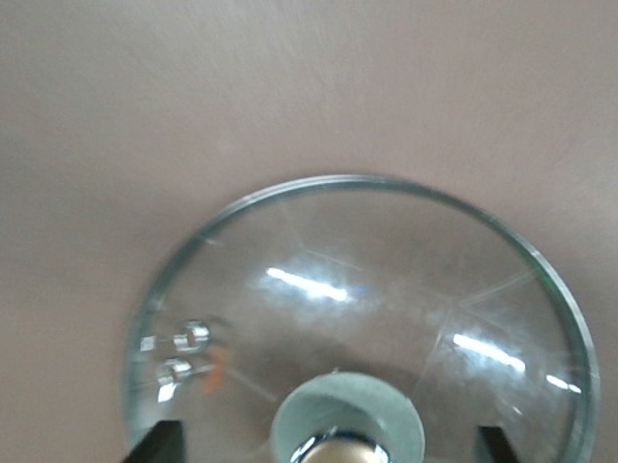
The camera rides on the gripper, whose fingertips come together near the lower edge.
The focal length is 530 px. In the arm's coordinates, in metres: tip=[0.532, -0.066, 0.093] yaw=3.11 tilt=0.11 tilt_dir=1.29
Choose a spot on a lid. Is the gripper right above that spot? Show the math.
Lid: at (361, 292)
Spot straight below the gripper: (348, 341)
Offset right in the image ≈ 0.006 m
Offset up in the image ≈ 0.025 m
Image right, in the arm's axes = (cos(yaw), sin(yaw)) = (cos(3.11), sin(3.11)) = (-1.000, 0.032)
Image up, in the arm's axes = (-sin(yaw), cos(yaw)) = (-0.032, -1.000)
Move = offset right × image right + offset up × image up = 0.006 × (-1.000, 0.032) + 0.025 × (-0.032, -1.000) = (-0.007, -0.025) m
New position = tip + move = (0.532, -0.066) + (-0.007, -0.025) = (0.525, -0.091) m
Distance to move = √((-0.007)² + (-0.025)²) = 0.026 m
Lined up (within 0.02 m)? 0.026 ≥ 0.02, so no
